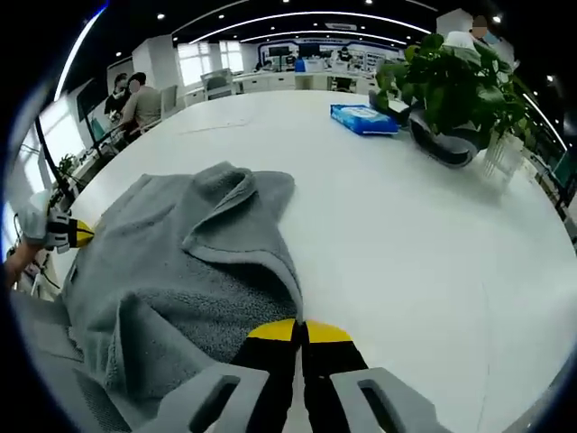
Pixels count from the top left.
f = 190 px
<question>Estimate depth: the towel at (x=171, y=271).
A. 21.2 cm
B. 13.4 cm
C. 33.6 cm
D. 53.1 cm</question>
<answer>B. 13.4 cm</answer>
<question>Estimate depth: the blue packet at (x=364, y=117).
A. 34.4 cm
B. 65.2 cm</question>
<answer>A. 34.4 cm</answer>
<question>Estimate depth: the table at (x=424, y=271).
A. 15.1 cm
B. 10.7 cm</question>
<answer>A. 15.1 cm</answer>
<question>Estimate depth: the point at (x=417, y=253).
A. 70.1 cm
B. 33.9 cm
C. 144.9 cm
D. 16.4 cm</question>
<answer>D. 16.4 cm</answer>
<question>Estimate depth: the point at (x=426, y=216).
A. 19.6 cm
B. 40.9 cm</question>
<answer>A. 19.6 cm</answer>
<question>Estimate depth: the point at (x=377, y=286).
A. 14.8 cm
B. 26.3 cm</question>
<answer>A. 14.8 cm</answer>
